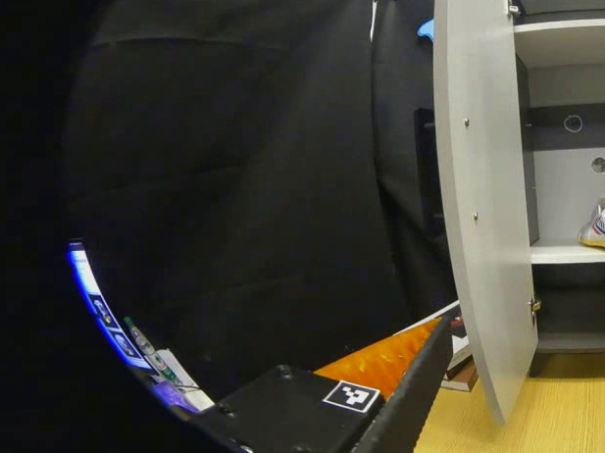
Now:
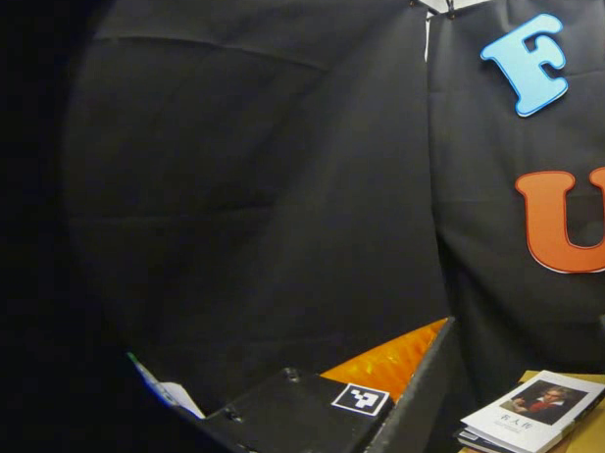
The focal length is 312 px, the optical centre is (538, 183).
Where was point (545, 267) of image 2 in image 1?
hidden
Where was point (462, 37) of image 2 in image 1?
[403, 16]
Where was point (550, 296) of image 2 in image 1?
hidden
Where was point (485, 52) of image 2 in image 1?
[422, 29]
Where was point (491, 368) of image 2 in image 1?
[429, 305]
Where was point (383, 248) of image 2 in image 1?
[334, 196]
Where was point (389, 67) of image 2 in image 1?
[340, 45]
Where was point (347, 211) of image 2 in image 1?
[305, 166]
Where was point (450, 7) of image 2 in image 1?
out of view
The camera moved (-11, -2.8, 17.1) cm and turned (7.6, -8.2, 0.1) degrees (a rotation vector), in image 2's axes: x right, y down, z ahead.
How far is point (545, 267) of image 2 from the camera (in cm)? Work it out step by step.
Same point in image 1: hidden, so can't triangulate
Depth: about 84.9 cm
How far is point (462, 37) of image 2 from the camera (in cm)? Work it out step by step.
Same point in image 1: (403, 16)
Lens distortion: too large to triangulate
Depth: about 93.6 cm
